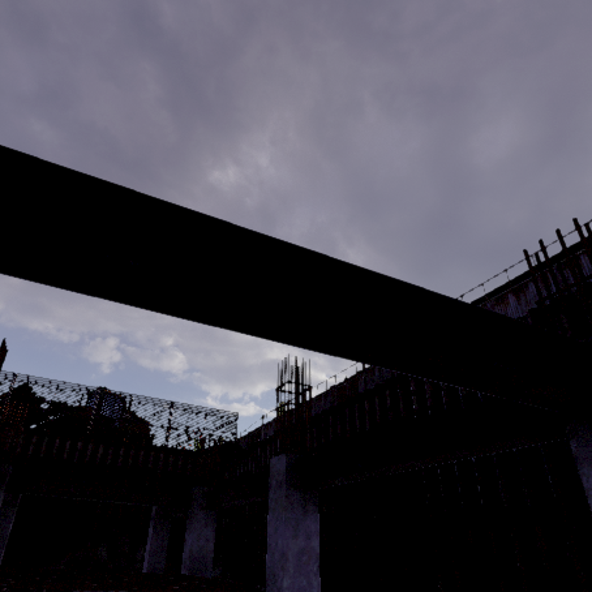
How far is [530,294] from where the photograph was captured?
39.7 feet

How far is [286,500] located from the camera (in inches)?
249

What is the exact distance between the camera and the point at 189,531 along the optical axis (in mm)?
9961

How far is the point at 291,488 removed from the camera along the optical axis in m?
6.47

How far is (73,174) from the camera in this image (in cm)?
166

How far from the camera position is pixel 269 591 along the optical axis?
5.99 meters

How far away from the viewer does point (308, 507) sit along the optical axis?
645 centimetres
